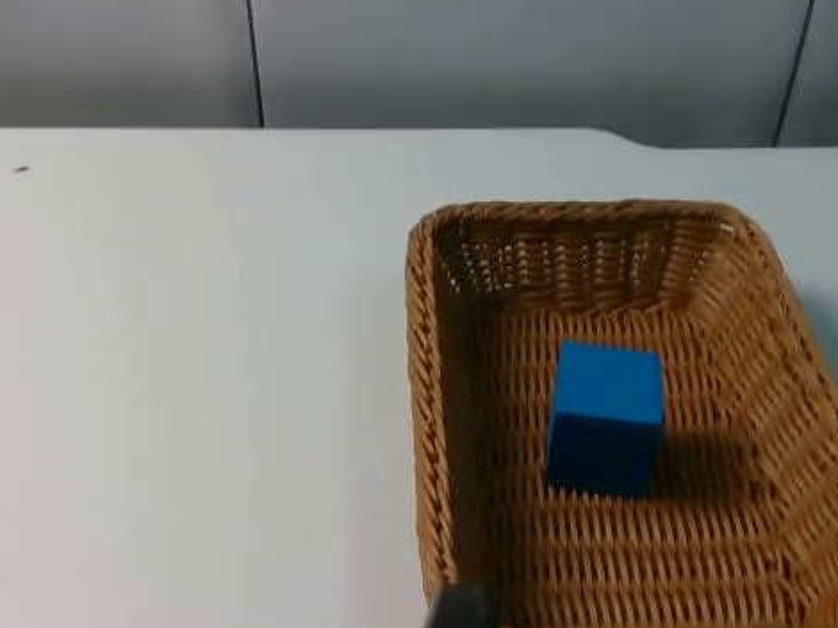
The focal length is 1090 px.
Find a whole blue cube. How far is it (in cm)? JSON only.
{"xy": [605, 425], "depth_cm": 50.3}
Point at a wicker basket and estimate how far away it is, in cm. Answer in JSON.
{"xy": [764, 568], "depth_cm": 50.7}
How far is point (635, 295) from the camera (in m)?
0.64
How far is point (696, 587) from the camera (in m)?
0.50
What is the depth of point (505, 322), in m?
0.64
